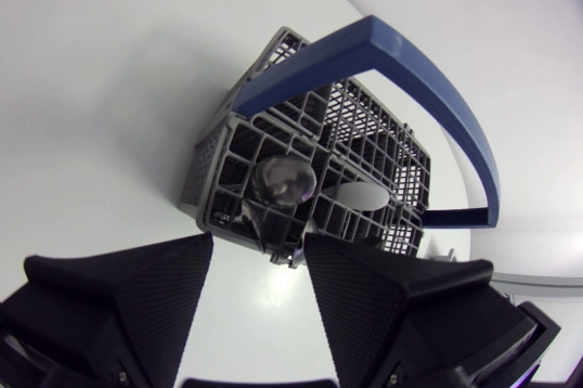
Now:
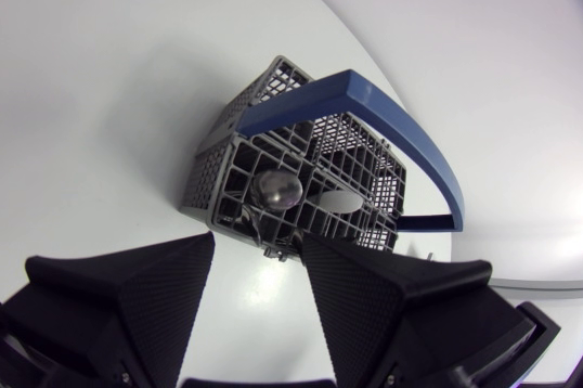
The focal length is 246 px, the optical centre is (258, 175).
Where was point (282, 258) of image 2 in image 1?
[292, 264]
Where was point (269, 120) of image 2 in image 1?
[270, 91]
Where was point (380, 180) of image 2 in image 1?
[404, 170]
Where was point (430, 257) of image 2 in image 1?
[452, 253]
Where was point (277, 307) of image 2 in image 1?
[290, 312]
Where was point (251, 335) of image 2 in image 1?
[262, 343]
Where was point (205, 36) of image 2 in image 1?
[204, 20]
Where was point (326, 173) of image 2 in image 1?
[344, 162]
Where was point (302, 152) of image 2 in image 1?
[315, 135]
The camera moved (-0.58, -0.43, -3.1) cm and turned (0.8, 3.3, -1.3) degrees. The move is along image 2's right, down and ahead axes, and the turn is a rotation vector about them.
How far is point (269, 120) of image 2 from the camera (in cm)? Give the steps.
In image 1: (270, 91)
Lens distortion: small
Corrected for the turn = (270, 91) rotated by (-0.8, -3.3, 1.3) degrees = (258, 95)
Parallax in y = 95 - 120 = -25 px
Pixels from centre = 95 - 175 = -80 px
Depth = (focal length * move down - pixels from centre * move ahead) / parallax = (246 * (-0.43) - (-80) * (-3.1)) / (-25) = (-105.78 - 248) / (-25) = -353.78 / (-25) = 14.2 cm
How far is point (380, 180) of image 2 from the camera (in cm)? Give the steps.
In image 1: (404, 170)
Lens distortion: too large to triangulate
Depth: about 24.5 cm
